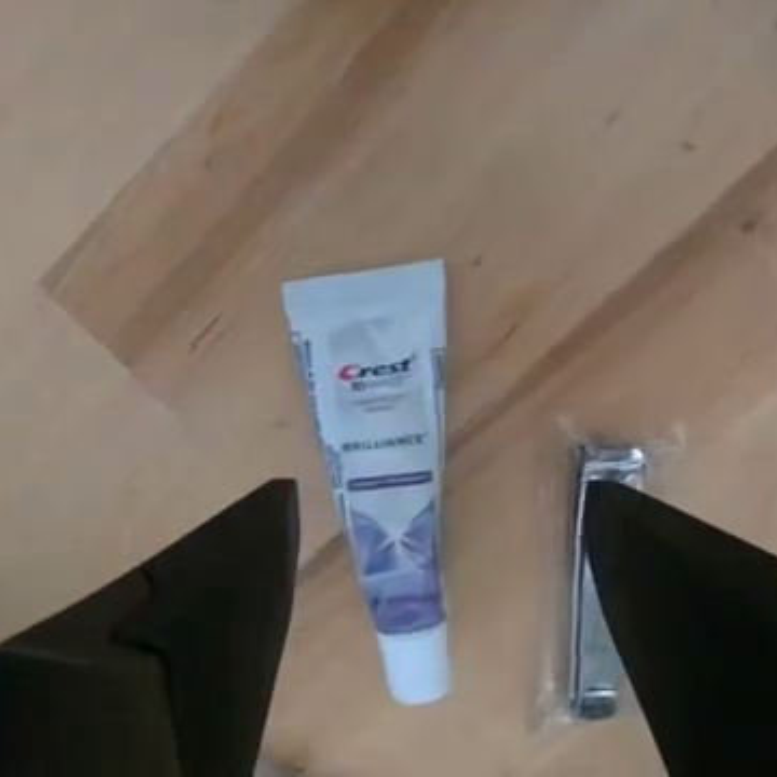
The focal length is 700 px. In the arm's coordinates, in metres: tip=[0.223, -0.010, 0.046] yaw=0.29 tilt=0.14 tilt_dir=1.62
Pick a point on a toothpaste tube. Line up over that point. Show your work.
Toothpaste tube: at (389, 501)
Spot straight below the gripper: (427, 449)
Offset right in the image ≈ -0.008 m
Offset up in the image ≈ -0.011 m
Image right, in the arm's axes = (cos(yaw), sin(yaw)) = (cos(0.29), sin(0.29)) = (0.958, 0.286)
Image up, in the arm's axes = (-sin(yaw), cos(yaw)) = (-0.286, 0.958)
Move = offset right * image right + offset up * image up = -0.008 * (0.958, 0.286) + (-0.011) * (-0.286, 0.958) = (-0.005, -0.013) m
Target = tip + move = (0.223, -0.010) + (-0.005, -0.013) = (0.218, -0.023) m
Length of the move = sqrt((-0.005)^2 + (-0.013)^2) = 0.014 m
Lined up before the move (within 0.02 m)? 0.014 < 0.02, so yes
